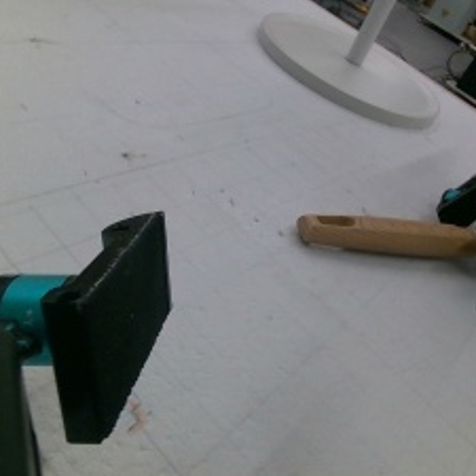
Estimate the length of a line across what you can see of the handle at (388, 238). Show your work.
Real size ≈ 2.0 cm
Opposite edges: (387, 255), (390, 219)
Size in pixels = √((390 − 387)² + (255 − 219)²) = 36 px
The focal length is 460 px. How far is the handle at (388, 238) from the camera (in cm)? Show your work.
Distance = focal length × real size ÷ size in pixels = 460 × 2.0 ÷ 36 = 25.6 cm
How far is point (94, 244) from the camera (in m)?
0.19
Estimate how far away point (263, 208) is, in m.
0.25
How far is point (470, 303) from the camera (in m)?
0.26
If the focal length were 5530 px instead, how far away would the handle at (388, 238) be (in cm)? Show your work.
Distance = focal length × real size ÷ size in pixels = 5530 × 2.0 ÷ 36 = 307.2 cm
